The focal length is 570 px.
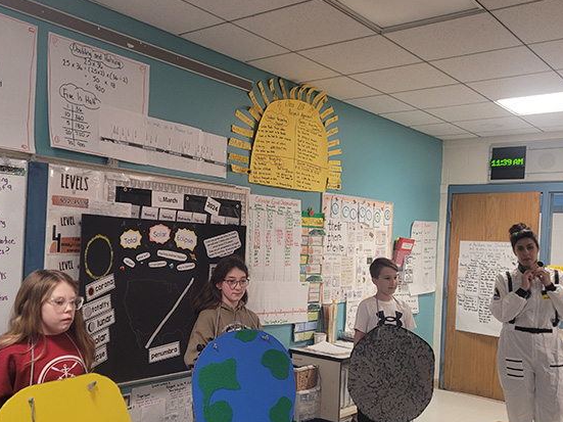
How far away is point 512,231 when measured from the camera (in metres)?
3.59

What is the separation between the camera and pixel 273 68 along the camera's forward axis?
160 inches

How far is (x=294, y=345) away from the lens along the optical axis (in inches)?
172

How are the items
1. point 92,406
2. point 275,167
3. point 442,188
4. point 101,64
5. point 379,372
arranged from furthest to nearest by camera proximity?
point 442,188 > point 275,167 > point 101,64 > point 379,372 > point 92,406

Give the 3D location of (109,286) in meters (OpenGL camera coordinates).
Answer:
(-0.90, -0.40, -2.97)

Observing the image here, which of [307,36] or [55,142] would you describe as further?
[307,36]

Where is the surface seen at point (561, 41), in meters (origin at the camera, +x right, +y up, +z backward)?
(1.57, 0.94, -3.32)

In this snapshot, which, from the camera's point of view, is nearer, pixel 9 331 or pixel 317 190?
pixel 9 331

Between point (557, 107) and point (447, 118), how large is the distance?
91cm

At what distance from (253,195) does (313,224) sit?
0.73 metres

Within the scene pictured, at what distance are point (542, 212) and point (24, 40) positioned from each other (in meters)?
4.88

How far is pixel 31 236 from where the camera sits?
2701 millimetres

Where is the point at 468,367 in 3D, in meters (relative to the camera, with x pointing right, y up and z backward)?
(1.97, -1.65, -6.02)

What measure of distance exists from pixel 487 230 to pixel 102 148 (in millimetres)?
4347

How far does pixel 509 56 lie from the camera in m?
3.61

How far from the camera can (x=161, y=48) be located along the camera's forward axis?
11.1 feet

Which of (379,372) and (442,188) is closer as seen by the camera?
(379,372)

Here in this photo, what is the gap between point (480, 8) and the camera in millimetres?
2932

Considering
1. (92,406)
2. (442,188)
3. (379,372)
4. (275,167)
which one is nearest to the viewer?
(92,406)

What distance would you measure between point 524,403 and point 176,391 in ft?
7.12

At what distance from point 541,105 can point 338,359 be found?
2652 mm

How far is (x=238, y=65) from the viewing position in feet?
12.9

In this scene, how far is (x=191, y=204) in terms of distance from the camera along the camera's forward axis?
136 inches
